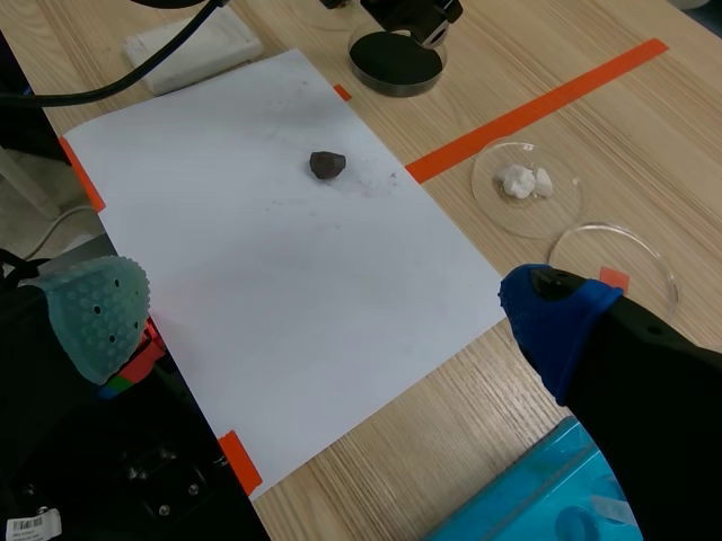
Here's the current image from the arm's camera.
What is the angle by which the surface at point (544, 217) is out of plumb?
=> 89°
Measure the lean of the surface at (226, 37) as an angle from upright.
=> 88°
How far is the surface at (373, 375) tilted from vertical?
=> 90°
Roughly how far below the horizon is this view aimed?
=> 65°
